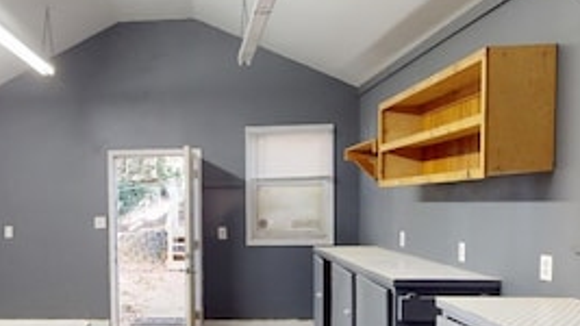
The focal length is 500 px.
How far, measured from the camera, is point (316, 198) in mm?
5460

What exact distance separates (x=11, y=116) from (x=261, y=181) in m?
2.74

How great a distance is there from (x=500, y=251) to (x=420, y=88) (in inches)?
39.5

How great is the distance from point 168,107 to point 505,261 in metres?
3.45

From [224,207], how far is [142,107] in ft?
4.47

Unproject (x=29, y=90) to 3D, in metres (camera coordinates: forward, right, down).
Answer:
(4.91, -2.76, -0.79)

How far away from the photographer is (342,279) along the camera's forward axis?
3.94 metres

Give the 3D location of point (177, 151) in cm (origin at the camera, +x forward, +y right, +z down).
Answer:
(514, -121, -12)

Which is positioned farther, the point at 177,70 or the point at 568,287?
the point at 177,70

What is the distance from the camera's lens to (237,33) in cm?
530

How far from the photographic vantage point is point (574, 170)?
2545mm

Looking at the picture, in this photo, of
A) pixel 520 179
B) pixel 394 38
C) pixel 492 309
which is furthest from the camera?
pixel 394 38

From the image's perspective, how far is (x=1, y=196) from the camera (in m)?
4.80

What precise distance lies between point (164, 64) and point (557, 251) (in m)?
3.90

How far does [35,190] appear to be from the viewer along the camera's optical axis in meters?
4.88

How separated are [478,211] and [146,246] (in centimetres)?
596

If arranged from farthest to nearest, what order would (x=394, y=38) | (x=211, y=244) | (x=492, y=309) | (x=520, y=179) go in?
(x=211, y=244), (x=394, y=38), (x=520, y=179), (x=492, y=309)

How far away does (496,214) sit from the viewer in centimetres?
308

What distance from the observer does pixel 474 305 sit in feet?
7.50

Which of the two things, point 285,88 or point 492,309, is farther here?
point 285,88

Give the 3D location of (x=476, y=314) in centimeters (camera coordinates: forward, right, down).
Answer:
(213, 66, 59)

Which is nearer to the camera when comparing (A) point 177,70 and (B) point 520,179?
(B) point 520,179

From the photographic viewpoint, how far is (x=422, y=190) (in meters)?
4.06
